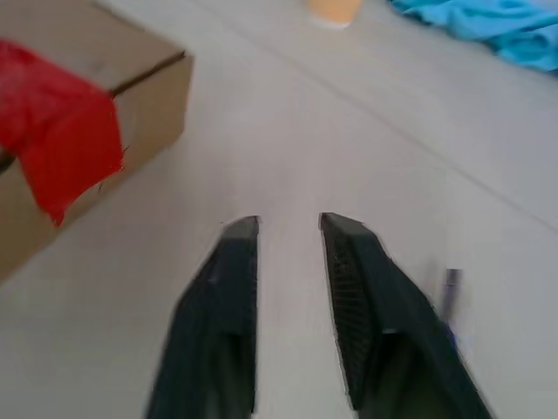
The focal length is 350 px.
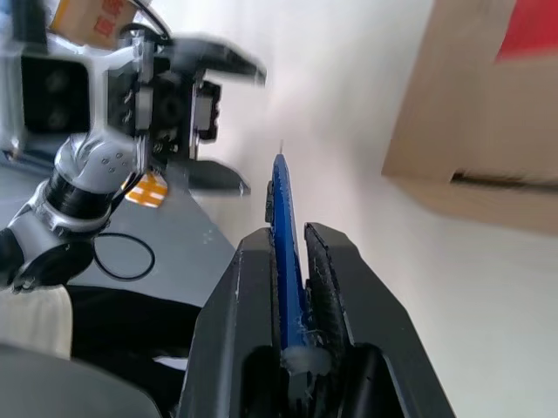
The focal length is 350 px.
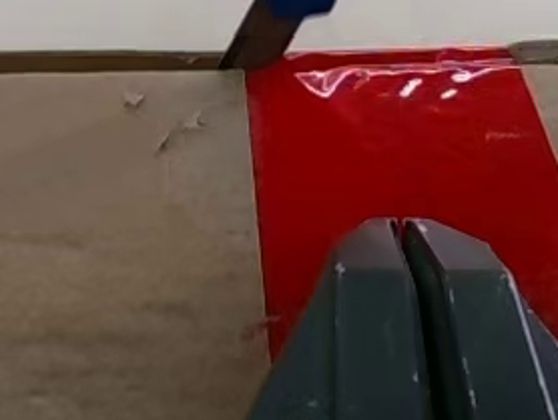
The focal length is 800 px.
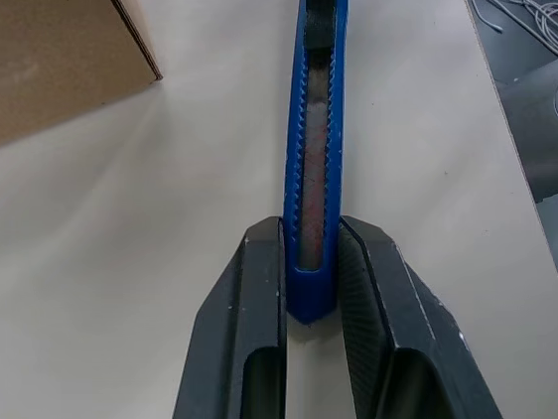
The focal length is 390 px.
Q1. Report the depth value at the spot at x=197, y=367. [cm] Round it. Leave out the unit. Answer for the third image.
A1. 10

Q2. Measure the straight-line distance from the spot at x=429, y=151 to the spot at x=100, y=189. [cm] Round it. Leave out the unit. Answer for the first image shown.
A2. 25

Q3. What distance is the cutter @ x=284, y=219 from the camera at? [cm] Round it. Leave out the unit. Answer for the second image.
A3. 10

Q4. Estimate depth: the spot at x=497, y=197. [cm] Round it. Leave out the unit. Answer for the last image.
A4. 11

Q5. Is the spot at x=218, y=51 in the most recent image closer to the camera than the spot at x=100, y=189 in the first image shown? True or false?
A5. True

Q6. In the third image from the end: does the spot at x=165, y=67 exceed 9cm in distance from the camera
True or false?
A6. True

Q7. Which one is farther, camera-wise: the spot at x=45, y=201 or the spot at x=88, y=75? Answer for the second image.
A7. spot at x=45, y=201

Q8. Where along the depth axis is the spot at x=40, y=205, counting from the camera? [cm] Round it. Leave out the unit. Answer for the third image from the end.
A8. 32

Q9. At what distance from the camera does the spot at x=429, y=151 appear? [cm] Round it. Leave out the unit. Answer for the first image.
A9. 29

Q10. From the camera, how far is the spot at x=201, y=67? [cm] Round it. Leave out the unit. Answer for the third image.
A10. 14

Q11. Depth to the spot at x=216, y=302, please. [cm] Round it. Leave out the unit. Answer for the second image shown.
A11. 7

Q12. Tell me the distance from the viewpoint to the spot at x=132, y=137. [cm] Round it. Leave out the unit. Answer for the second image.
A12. 20

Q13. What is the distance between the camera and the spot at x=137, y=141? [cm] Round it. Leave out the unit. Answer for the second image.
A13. 20

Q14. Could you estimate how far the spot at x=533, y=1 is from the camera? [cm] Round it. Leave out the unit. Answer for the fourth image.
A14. 98

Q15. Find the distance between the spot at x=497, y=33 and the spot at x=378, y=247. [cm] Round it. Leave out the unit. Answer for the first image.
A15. 53

